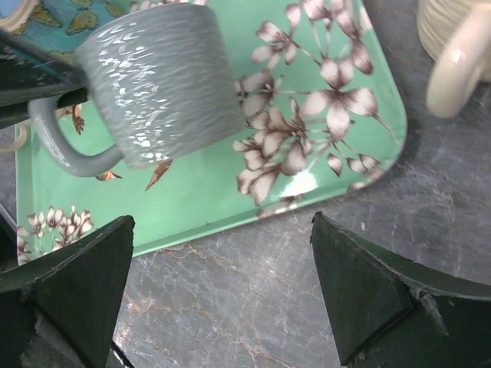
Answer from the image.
If this photo were flipped horizontally, left to right, would the pale grey-green ribbed mug seen at (x=151, y=57) be on the right or left side of the cream mug seen at (x=486, y=37)?
right
Between saying the cream mug seen at (x=486, y=37) is on the photo's right and saying it is on the photo's left, which is accurate, the second or the first?
the first
Want the pale grey-green ribbed mug seen at (x=151, y=57) farther from the image centre? Push it from which side, left or right?
right
